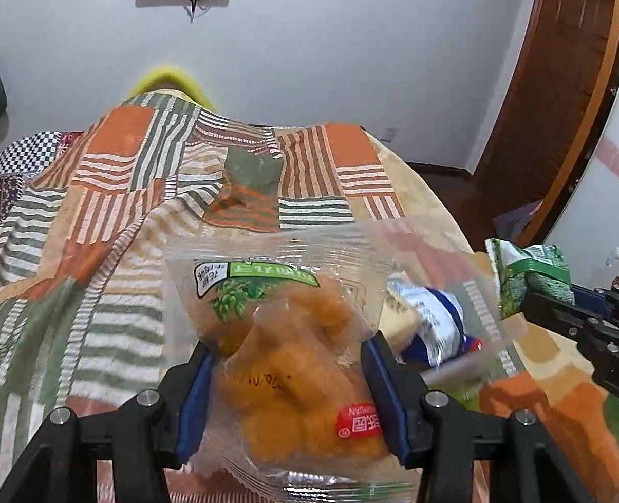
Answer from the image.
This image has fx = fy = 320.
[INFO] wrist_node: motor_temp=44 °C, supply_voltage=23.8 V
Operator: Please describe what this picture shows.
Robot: A black and blue gripper holds a clear food packet in front of a transparent bin on a bed with a patchwork-patterned cover, while another gripper at the right holds a green packet.
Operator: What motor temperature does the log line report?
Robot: 44 °C
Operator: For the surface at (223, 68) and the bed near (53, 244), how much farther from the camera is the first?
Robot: about 90.0 cm
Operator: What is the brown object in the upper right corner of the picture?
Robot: It is a brown door with a frame.
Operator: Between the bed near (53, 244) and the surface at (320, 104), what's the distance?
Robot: about 149.6 cm
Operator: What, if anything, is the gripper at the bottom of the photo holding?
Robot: A clear packet of orange-brown food
